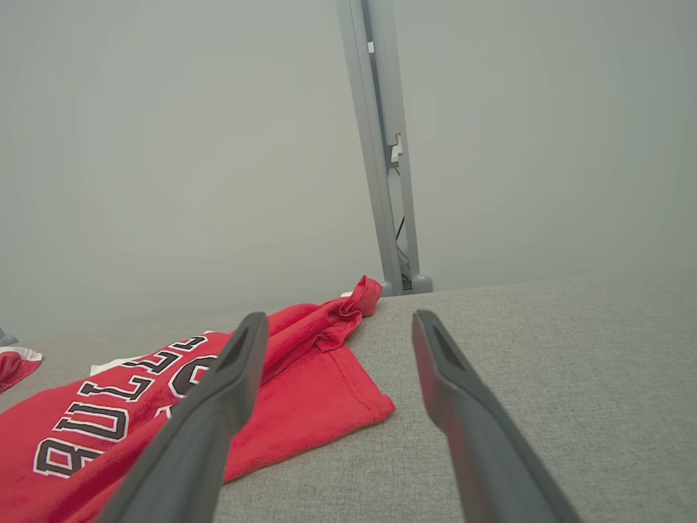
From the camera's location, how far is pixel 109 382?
28.0 cm

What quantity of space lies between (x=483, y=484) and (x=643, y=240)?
2.436ft

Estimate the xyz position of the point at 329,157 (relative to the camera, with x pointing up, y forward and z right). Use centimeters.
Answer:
(17.3, 61.3, -3.2)

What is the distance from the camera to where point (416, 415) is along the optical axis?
233 millimetres

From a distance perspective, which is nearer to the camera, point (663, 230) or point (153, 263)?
point (663, 230)

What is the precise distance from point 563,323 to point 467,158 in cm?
36.8

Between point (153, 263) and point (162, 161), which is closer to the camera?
point (162, 161)

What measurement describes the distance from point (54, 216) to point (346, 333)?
0.703 metres

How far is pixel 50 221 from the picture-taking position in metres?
0.691

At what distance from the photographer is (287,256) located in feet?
2.259

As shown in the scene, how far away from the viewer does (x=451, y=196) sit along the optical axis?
62.9 centimetres

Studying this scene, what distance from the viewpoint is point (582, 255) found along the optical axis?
2.118 ft

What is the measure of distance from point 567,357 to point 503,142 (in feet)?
1.374

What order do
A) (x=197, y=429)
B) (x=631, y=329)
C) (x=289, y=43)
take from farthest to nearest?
(x=289, y=43)
(x=631, y=329)
(x=197, y=429)

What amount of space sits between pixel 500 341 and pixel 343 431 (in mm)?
153

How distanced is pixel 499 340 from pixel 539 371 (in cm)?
4.6

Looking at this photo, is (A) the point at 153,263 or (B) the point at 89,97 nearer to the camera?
(B) the point at 89,97

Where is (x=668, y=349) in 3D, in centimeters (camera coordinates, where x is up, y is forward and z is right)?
(-6.3, 25.2, 22.9)

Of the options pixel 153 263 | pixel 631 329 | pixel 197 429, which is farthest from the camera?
pixel 153 263

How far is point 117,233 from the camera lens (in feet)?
2.272

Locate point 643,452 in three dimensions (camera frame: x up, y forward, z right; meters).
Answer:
(-0.102, 0.184, 0.159)

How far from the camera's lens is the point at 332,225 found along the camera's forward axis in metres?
0.659

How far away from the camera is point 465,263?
2.227ft
